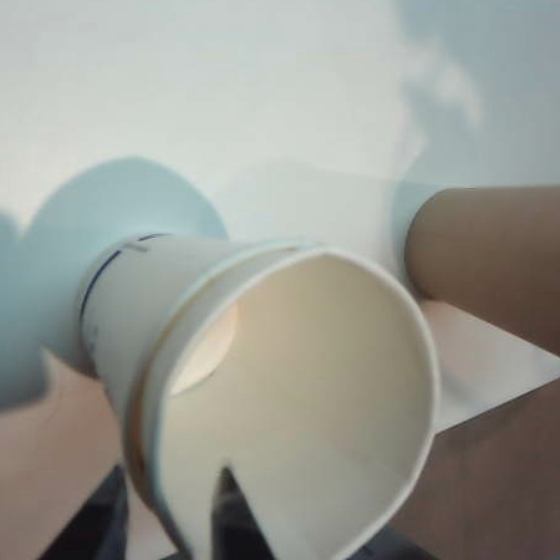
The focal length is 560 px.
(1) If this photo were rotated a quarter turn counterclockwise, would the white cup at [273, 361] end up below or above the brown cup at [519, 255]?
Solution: below
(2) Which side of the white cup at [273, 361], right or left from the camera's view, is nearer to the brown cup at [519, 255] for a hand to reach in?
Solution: right
